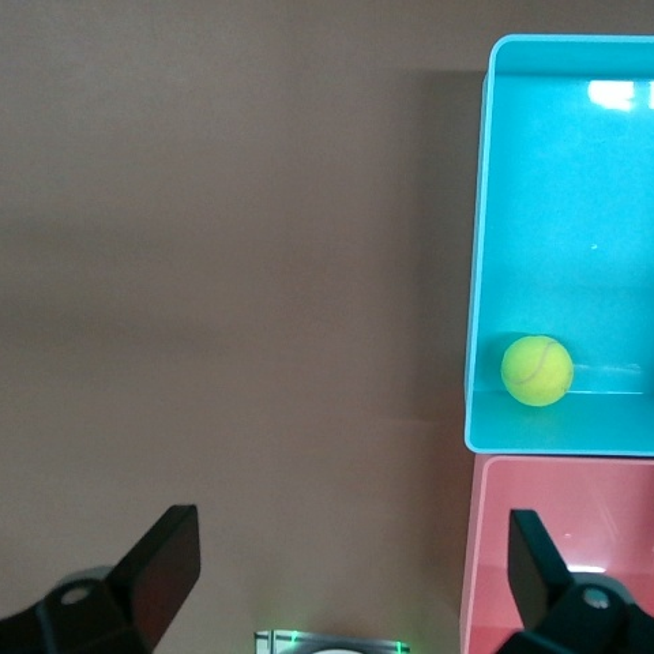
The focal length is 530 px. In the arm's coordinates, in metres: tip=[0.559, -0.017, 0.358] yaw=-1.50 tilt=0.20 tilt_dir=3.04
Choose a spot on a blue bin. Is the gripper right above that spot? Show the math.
Blue bin: at (651, 164)
Going straight down, the gripper lands at: (390, 275)
Error right in the image ≈ 0.233 m
Error up in the image ≈ 0.102 m
Image right, in the arm's axes = (cos(yaw), sin(yaw)) = (cos(-1.50), sin(-1.50)) = (0.071, -0.997)
Image up, in the arm's axes = (-sin(yaw), cos(yaw)) = (0.997, 0.071)
Move = error right × image right + error up × image up = 0.233 × (0.071, -0.997) + 0.102 × (0.997, 0.071) = (0.118, -0.225) m
Target = tip + move = (0.559, -0.017) + (0.118, -0.225) = (0.677, -0.242) m
Length of the move = √(0.118² + (-0.225)²) = 0.254 m
Lined up (within 0.02 m)? 0.254 ≥ 0.02, so no
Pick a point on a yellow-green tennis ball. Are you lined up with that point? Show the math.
Yellow-green tennis ball: at (536, 361)
Going straight down, the gripper lands at: (390, 275)
Error right in the image ≈ 0.131 m
Error up in the image ≈ -0.068 m
Image right, in the arm's axes = (cos(yaw), sin(yaw)) = (cos(-1.50), sin(-1.50)) = (0.071, -0.997)
Image up, in the arm's axes = (-sin(yaw), cos(yaw)) = (0.997, 0.071)
Move = error right × image right + error up × image up = 0.131 × (0.071, -0.997) + (-0.068) × (0.997, 0.071) = (-0.058, -0.135) m
Target = tip + move = (0.559, -0.017) + (-0.058, -0.135) = (0.501, -0.152) m
Length of the move = √((-0.058)² + (-0.135)²) = 0.147 m
Lined up (within 0.02 m)? 0.147 ≥ 0.02, so no
